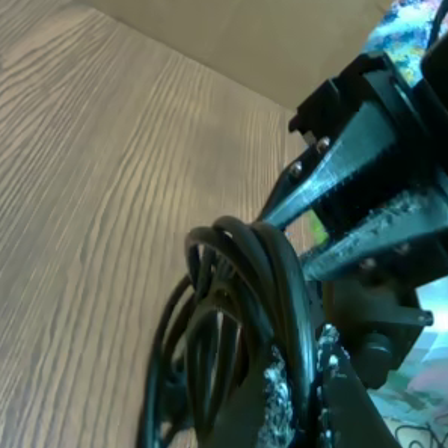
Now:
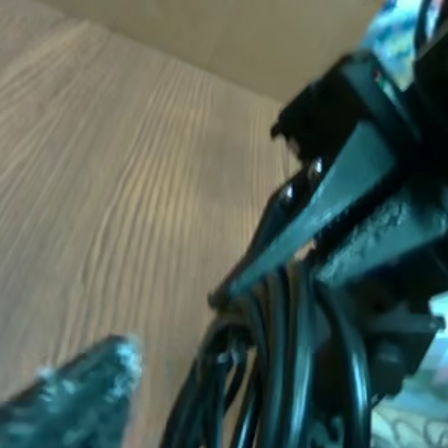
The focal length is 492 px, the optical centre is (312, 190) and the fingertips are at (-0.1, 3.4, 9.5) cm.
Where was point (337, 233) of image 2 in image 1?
[352, 209]
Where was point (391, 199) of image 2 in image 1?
[404, 191]
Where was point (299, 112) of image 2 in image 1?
[318, 103]
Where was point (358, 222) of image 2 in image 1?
[374, 206]
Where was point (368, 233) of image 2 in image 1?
[383, 214]
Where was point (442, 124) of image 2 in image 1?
[445, 115]
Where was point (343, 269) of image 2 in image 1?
[357, 243]
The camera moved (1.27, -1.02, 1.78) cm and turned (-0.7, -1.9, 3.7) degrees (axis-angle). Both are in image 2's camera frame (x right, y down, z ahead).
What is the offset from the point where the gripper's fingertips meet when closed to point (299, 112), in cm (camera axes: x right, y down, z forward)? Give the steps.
Same point in image 1: (318, 103)
Lens distortion: small
Without the rotation = (318, 103) rotated by (0.7, 1.9, -3.7) degrees = (329, 96)
Disparity in x = 329 − 299 = 30 px
Pixels from centre = 329 − 312 = 17 px
Depth = (focal length × move right − pixels from centre × move ahead) ÷ disparity = (492 × 1.27 − 17 × 1.78) ÷ 30 = (624.84 − 30.26) ÷ 30 = 594.58 ÷ 30 = 19.8 cm
Right of the camera = (x − centre x) × depth ÷ focal length = (299 − 312) × 19.8 ÷ 492 = -0.5 cm
Down from the camera = (y − centre y) × depth ÷ focal length = (112 − 190) × 19.8 ÷ 492 = -3.1 cm
From the fingertips = (right, down, depth) − fingertips = (-0.5, -3.1, 19.8) − (-0.1, 3.4, 9.5) = (-0.4, -6.5, 10.3) cm
Is that point where the fingertips would close? no
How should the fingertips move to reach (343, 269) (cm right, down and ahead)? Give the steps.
Same point in image 1: (357, 243)
Lens distortion: small
Without the rotation = (357, 243) rotated by (0.7, 1.9, -3.7) degrees = (377, 234)
Disparity in y = 234 − 269 = -35 px
Pixels from centre = 234 − 190 = 44 px
Depth = (focal length × move down − pixels from centre × move ahead) ÷ disparity = (492 × (-1.02) − 44 × 1.78) ÷ (-35) = (-501.84 − 78.32) ÷ (-35) = -580.16 ÷ (-35) = 16.6 cm
Right of the camera = (x − centre x) × depth ÷ focal length = (343 − 312) × 16.6 ÷ 492 = 1.0 cm
Down from the camera = (y − centre y) × depth ÷ focal length = (269 − 190) × 16.6 ÷ 492 = 2.7 cm
From the fingertips = (right, down, depth) − fingertips = (1.0, 2.7, 16.6) − (-0.1, 3.4, 9.5) = (1.1, -0.7, 7.1) cm
Is that point where the fingertips would close? no
